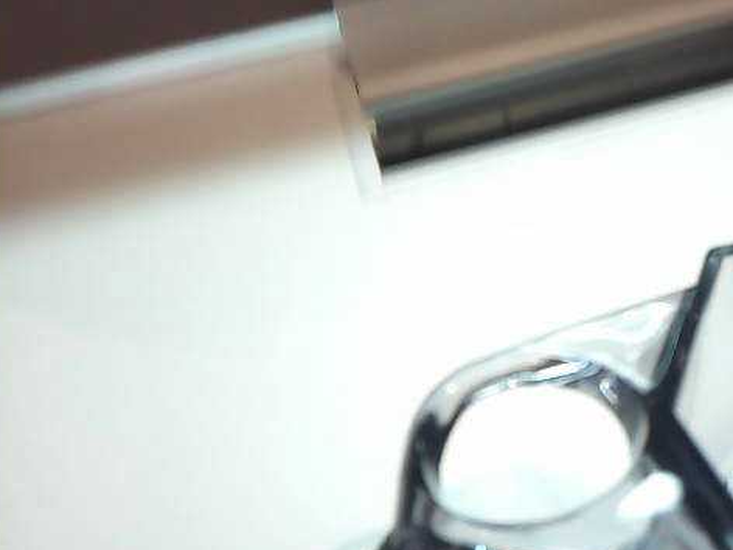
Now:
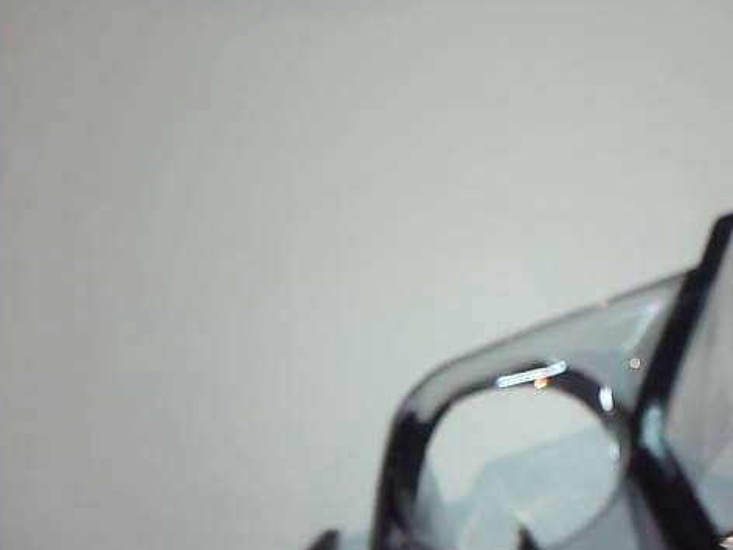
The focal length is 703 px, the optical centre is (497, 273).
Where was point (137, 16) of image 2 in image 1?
[111, 351]
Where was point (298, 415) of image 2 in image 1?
out of view
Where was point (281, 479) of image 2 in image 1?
out of view
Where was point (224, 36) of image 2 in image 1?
[195, 365]
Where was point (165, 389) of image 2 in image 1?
out of view
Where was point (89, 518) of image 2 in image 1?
out of view
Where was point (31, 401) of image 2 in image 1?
out of view
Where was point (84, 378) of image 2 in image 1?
out of view
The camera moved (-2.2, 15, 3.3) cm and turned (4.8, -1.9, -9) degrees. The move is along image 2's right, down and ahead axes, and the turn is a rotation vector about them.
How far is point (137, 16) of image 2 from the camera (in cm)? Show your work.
In image 1: (111, 351)
Lens distortion: small
Corrected for the turn = (111, 351) rotated by (-4.8, 1.9, 9) degrees = (125, 350)
Shift in y = 350 - 16 = 334 px
Pixels from centre = 350 - 273 = 77 px
Depth = (focal length × move down - pixels from centre × move ahead) / shift = (703 × 15 - 77 × 3.3) / 334 = (10545 - 254.1) / 334 = 10290.9 / 334 = 30.8 cm
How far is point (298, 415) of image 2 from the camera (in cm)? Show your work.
In image 1: out of view, so can't triangulate
Depth by eye ≈ 18.3 cm
